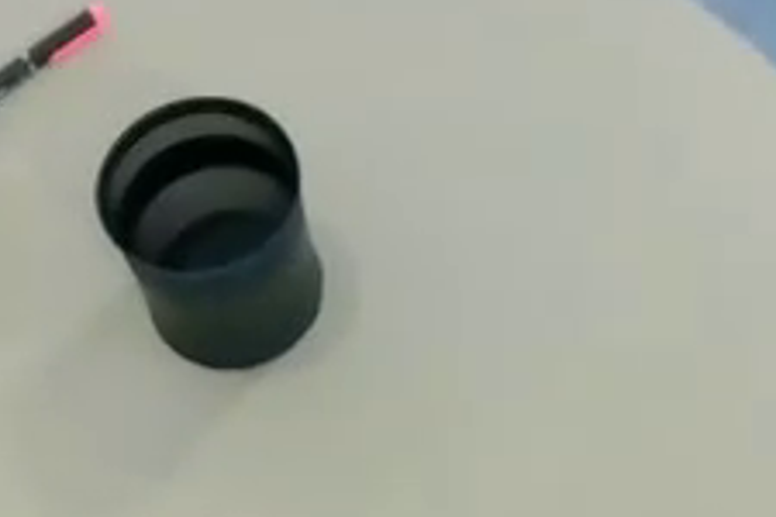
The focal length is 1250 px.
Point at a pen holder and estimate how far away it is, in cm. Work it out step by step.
Location: (201, 187)
Edges: (159, 108), (281, 352)
Apparent size = sqrt((281 - 159)^2 + (352 - 108)^2) = 273 px
Real size: about 11.9 cm
Distance = focal length * real size / apparent size = 1250 * 11.9 / 273 = 54.5 cm
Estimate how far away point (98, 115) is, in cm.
62.4
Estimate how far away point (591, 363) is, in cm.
55.5
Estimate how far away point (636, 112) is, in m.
0.605
